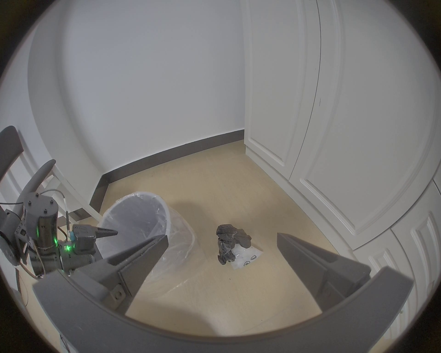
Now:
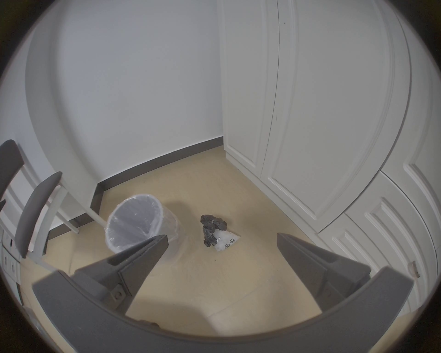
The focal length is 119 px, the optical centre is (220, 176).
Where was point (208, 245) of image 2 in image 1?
[223, 262]
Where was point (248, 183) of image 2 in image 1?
[273, 185]
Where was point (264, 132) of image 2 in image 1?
[301, 121]
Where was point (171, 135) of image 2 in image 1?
[184, 125]
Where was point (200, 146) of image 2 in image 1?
[217, 140]
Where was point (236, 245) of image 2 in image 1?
[257, 263]
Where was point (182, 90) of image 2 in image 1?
[199, 74]
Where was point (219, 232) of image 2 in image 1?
[239, 248]
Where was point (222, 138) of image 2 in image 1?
[242, 131]
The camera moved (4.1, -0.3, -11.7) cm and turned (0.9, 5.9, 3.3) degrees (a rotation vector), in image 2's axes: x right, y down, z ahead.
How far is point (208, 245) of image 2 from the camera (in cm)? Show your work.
Match in image 1: (223, 262)
Lens distortion: too large to triangulate
Depth ≈ 43.4 cm
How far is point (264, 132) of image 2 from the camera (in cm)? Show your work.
Match in image 1: (301, 121)
Lens distortion: too large to triangulate
Depth ≈ 49.0 cm
